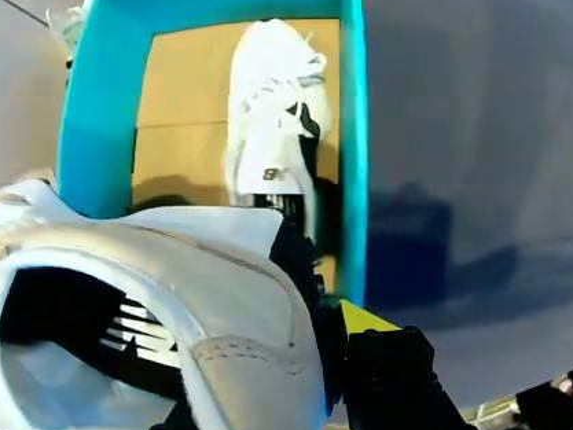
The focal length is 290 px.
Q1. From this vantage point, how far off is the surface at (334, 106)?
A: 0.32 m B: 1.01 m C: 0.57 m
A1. A: 0.32 m

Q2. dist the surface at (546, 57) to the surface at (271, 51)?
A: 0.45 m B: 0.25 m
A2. A: 0.45 m

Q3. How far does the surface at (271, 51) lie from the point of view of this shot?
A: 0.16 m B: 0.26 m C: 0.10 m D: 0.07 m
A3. B: 0.26 m

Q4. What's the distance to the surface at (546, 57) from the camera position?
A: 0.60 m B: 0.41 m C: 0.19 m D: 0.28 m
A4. D: 0.28 m

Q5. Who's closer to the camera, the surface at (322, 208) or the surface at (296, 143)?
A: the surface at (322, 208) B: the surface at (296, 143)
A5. B: the surface at (296, 143)

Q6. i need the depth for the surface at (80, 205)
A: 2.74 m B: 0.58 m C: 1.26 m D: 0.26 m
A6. D: 0.26 m

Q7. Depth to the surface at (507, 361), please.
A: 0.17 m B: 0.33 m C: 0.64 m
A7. B: 0.33 m

